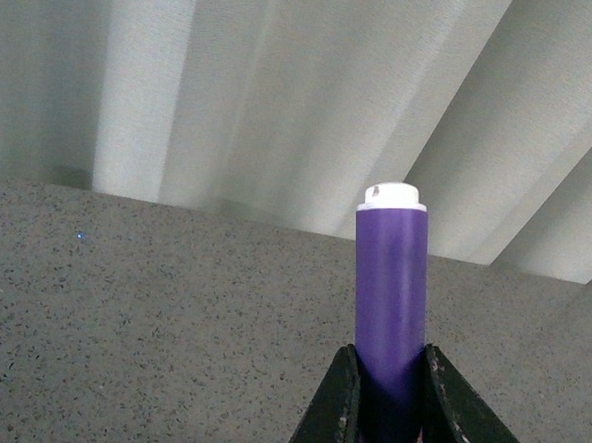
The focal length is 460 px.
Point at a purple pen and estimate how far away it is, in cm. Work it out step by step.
Location: (391, 221)
Edges: (360, 360), (419, 361)
Size in pixels = sqrt((419 - 360)**2 + (361 - 360)**2) = 59 px
True size ~ 1.2 cm
Depth = focal length * true size / size in pixels = 460 * 1.2 / 59 = 9.4 cm
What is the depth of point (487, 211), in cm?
45.3
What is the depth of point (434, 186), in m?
0.444
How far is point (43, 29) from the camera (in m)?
0.293
